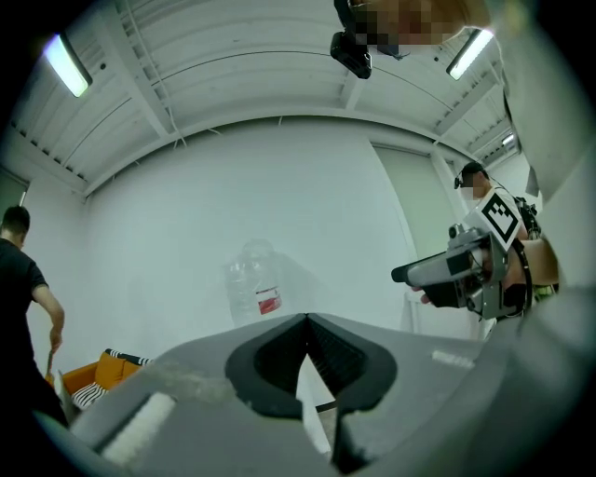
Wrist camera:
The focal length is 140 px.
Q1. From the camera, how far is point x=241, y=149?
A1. approx. 114.3 centimeters

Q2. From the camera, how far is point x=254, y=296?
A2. approx. 57.6 centimeters

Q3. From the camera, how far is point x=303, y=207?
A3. approx. 107.3 centimeters

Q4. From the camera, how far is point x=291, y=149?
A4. approx. 118.1 centimeters

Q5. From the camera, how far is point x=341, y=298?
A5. approx. 95.5 centimeters

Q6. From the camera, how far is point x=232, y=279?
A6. approx. 58.2 centimeters

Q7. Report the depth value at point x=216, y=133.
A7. approx. 116.8 centimeters

